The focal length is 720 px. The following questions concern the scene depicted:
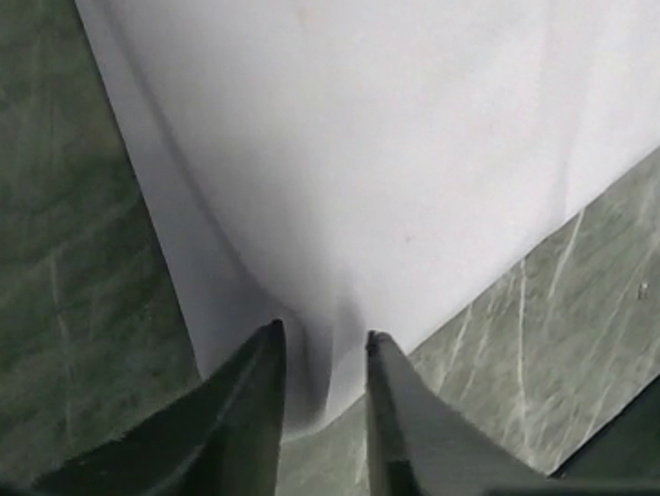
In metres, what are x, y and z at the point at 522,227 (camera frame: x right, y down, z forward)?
(0.051, -0.006, 0.189)

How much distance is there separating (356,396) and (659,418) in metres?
0.293

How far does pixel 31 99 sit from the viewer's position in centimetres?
11.5

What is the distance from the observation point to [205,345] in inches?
6.03

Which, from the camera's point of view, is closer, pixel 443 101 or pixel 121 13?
pixel 121 13

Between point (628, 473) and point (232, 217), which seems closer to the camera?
point (232, 217)

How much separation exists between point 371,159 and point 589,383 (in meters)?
0.209

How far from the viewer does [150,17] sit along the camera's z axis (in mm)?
116

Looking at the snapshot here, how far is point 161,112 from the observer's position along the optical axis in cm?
12.5

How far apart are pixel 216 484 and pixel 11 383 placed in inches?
2.36

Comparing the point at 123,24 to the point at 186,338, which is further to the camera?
the point at 186,338

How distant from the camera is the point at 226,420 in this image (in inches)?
3.76

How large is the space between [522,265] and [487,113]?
0.085 m

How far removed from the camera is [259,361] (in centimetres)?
12.5

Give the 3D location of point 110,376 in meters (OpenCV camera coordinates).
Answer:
(-0.044, 0.026, 0.143)

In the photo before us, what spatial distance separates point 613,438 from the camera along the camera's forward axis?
35.2 centimetres

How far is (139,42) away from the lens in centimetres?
11.7

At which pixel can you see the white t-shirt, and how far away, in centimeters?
(465, 37), 15.3 centimeters
